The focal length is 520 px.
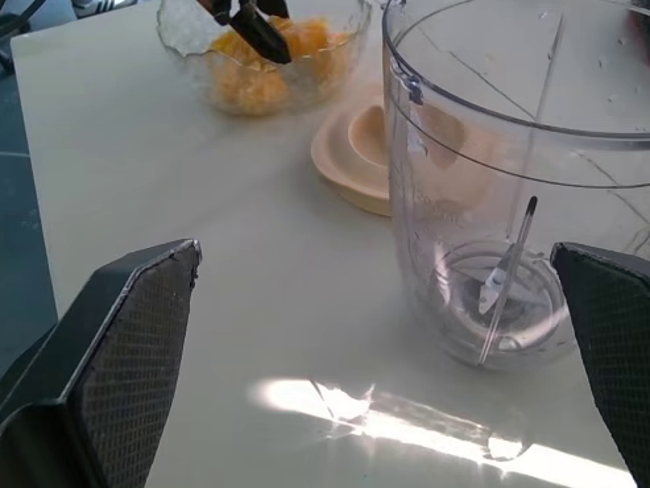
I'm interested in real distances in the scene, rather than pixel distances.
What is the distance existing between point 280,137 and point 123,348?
371 mm

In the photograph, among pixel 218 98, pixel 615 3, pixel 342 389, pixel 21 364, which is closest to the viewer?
pixel 21 364

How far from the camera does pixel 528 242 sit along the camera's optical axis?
0.17 metres

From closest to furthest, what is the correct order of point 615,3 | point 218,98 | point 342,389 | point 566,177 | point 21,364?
point 21,364 → point 566,177 → point 615,3 → point 342,389 → point 218,98

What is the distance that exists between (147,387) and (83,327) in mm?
15

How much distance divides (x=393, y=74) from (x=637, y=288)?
4.26 inches

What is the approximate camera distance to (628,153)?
125mm

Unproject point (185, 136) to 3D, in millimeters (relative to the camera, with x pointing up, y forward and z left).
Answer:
(91, 435, 118)

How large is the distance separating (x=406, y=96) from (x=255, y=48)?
1.010 ft

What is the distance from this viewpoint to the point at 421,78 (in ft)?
0.47

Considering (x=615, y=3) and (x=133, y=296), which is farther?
(x=615, y=3)

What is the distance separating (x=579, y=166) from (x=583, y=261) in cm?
5.4

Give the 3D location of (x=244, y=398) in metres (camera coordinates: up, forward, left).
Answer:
(-0.084, 0.284, 0.044)

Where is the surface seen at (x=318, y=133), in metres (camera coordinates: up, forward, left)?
(0.082, 0.384, 0.005)

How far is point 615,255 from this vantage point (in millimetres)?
84

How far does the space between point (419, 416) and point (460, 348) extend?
0.136 feet

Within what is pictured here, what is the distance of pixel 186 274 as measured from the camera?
0.10m

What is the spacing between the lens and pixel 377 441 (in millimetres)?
264

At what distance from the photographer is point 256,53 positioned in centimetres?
46.8

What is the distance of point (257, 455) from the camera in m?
0.27

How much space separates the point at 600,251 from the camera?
0.09 meters

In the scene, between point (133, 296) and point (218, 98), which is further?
point (218, 98)
